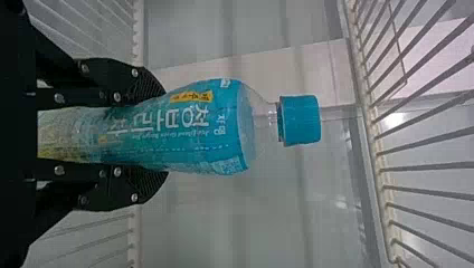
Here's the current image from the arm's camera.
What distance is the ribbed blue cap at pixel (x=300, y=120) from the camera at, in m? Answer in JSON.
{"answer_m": 0.129}
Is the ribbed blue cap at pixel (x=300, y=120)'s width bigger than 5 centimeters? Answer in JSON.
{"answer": false}
